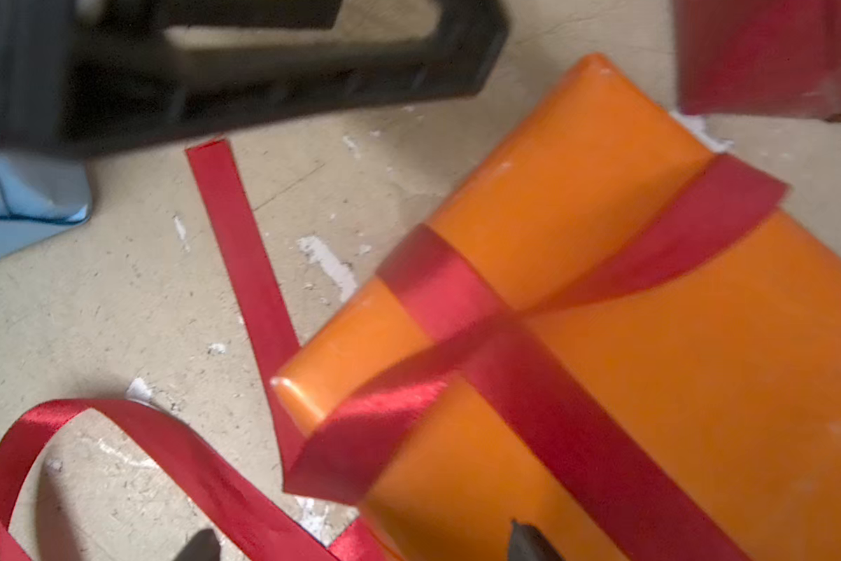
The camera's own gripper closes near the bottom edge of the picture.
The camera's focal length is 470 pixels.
Centering the claw on the orange gift box @ (710, 412) means moving it 86 millimetres right and 9 millimetres up.
To be level with the orange gift box @ (710, 412), the gripper must still advance 29 millimetres.
